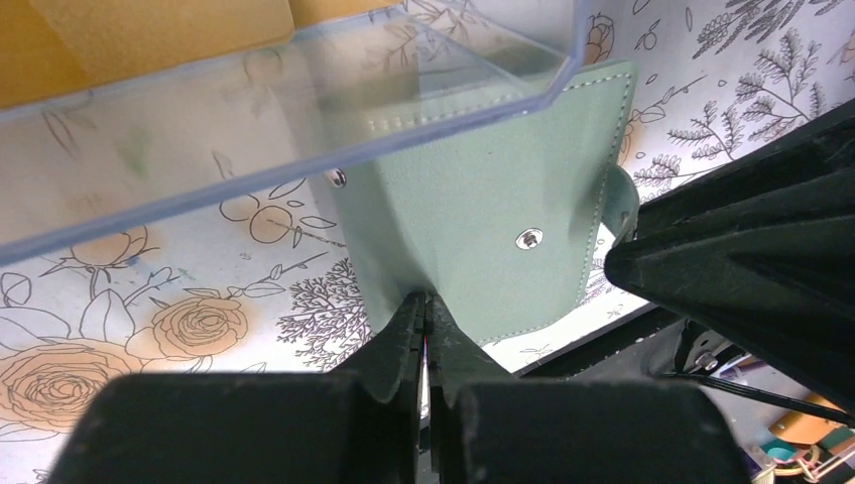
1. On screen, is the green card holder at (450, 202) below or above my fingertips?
In the image, the green card holder at (450, 202) is above the fingertips.
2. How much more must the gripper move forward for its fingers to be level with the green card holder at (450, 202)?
Around 0.7 cm to go.
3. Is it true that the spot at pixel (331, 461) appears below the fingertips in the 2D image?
Yes.
